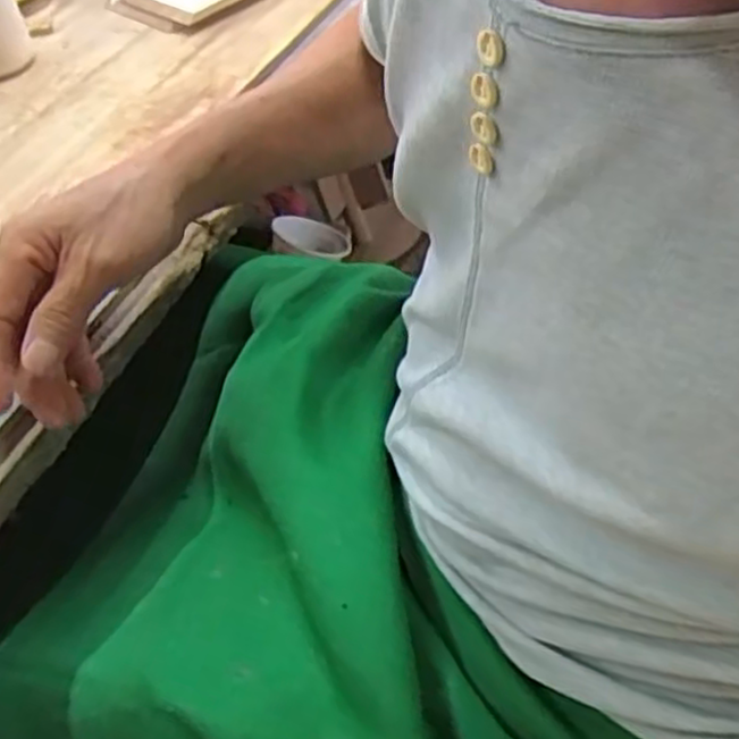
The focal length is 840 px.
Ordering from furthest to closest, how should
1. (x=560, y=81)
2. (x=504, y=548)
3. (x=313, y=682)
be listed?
(x=313, y=682)
(x=504, y=548)
(x=560, y=81)

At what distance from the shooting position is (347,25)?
17.93 inches

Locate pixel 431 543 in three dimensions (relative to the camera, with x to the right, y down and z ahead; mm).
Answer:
(25, 70, 348)

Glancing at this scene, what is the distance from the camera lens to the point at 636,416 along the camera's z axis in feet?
0.70

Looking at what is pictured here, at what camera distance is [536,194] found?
0.685 feet

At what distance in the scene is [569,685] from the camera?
314 millimetres

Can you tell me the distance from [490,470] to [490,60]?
0.16 m

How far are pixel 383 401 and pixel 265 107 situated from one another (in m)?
0.17

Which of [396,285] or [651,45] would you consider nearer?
[651,45]

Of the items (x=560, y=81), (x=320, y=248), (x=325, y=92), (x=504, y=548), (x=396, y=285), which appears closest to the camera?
(x=560, y=81)

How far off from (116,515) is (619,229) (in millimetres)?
400

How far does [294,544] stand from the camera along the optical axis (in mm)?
370

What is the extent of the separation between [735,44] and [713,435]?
0.289 ft

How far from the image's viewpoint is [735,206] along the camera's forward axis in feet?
0.55

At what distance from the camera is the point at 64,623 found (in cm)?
43.7

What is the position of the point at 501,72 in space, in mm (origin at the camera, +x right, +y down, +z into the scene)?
(32, -72, 200)

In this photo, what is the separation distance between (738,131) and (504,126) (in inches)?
2.54

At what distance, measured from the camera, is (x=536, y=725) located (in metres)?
0.34

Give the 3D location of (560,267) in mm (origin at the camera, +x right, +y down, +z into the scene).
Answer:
(49, -26, 215)

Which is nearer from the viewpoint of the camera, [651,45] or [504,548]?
[651,45]

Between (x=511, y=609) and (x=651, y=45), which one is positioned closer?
(x=651, y=45)

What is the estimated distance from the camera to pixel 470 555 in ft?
1.09

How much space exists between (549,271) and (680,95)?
6.5cm
